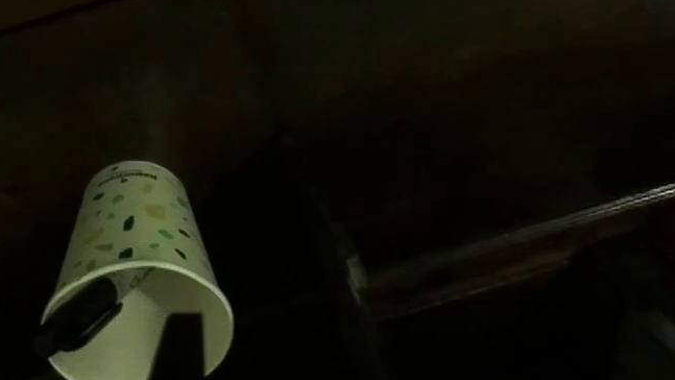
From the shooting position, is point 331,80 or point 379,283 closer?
point 331,80

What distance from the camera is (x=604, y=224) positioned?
519mm

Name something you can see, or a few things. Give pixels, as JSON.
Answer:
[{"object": "door", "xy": [369, 356]}]

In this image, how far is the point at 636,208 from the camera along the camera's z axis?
518mm

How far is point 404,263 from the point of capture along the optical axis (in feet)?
1.653

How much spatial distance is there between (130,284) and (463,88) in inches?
8.36

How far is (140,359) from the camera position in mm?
389

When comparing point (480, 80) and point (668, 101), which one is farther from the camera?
point (668, 101)

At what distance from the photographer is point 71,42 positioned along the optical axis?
1.228 feet

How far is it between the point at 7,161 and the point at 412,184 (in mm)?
233

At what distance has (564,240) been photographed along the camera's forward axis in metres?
0.519

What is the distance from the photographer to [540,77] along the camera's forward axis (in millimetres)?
449

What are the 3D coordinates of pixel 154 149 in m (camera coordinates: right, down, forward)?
(-0.101, -0.022, 0.416)

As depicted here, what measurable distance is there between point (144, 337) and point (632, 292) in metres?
0.292

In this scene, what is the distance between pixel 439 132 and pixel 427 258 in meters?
0.094

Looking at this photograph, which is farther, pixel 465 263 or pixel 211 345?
pixel 465 263

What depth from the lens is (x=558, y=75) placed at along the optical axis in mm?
451

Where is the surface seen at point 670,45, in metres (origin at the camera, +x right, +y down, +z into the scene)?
(0.186, -0.080, 0.457)
